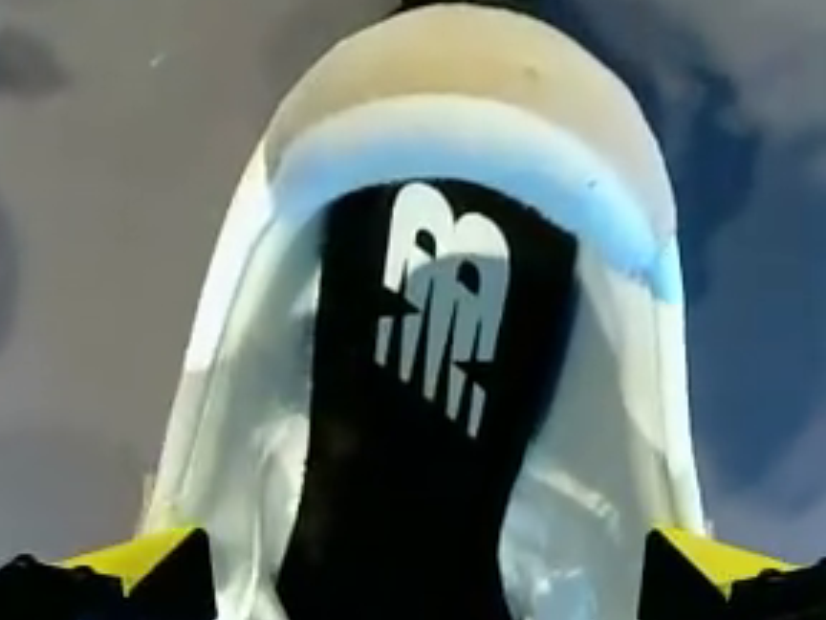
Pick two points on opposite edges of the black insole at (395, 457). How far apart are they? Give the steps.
True span: about 5.2 cm
Opposite edges: (307, 446), (518, 473)
Apparent span = sqrt((518 - 307)^2 + (473 - 446)^2) = 213 px
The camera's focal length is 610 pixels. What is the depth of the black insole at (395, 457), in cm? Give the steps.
Depth = focal length * true span / apparent span = 610 * 5.2 / 213 = 14.9 cm
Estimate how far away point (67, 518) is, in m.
0.207
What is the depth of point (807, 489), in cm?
20.1
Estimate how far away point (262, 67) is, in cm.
16.6
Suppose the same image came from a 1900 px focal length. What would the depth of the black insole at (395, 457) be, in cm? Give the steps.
Depth = focal length * true span / apparent span = 1900 * 5.2 / 213 = 46.4 cm
